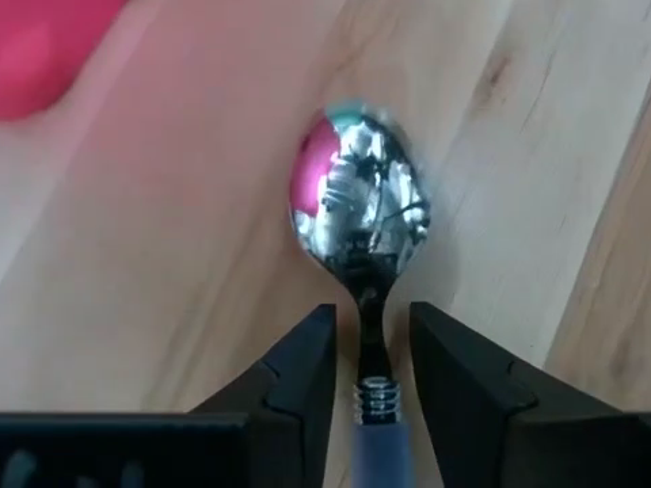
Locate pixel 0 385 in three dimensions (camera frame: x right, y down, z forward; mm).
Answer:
(-79, 35, 108)

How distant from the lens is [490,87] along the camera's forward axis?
0.119 metres

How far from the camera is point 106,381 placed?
0.355 feet

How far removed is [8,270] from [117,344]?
0.034m

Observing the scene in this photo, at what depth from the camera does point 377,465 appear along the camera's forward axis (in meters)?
0.100

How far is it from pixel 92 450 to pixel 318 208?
70mm

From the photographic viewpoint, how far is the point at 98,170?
0.383 ft

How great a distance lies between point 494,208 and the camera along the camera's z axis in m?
0.114

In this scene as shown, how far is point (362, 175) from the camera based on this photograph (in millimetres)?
98

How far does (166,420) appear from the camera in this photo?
0.113 ft

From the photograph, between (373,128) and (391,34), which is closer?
(373,128)

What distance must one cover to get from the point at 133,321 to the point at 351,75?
86 millimetres

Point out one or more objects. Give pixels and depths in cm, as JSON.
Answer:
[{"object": "purple-handled spoon", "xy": [358, 218], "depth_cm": 9.7}]

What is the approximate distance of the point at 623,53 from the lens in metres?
0.120

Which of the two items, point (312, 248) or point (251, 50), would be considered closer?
point (312, 248)

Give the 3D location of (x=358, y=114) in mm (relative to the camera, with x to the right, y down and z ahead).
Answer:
(8, -31, 104)

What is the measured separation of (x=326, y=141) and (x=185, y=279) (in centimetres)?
4.9
